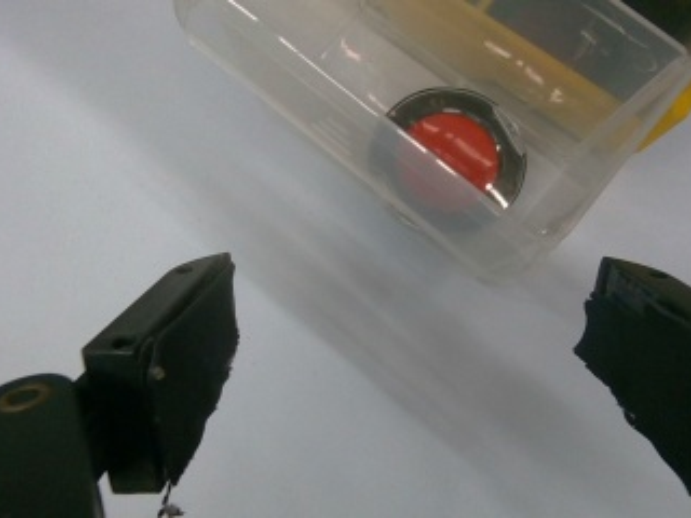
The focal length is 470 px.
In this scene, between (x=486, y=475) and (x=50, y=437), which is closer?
(x=50, y=437)

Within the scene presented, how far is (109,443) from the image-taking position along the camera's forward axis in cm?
6.9

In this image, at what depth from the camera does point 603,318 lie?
0.294 ft

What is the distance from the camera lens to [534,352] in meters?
0.201

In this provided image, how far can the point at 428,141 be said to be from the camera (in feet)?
0.608

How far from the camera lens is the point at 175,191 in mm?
218

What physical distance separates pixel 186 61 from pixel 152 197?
0.233 ft

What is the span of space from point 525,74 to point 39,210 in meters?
0.227

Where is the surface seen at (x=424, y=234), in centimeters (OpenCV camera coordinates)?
(3.6, -1.1, 21.3)

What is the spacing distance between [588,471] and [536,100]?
0.164 m

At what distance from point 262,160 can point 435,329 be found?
111 mm

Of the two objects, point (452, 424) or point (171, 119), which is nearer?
point (452, 424)

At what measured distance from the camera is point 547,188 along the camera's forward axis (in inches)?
8.52

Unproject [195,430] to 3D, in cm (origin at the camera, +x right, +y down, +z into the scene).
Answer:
(-2.5, 2.9, 7.9)

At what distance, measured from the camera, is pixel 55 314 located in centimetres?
20.7

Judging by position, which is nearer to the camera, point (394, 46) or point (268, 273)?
point (268, 273)

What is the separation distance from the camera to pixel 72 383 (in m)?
0.068
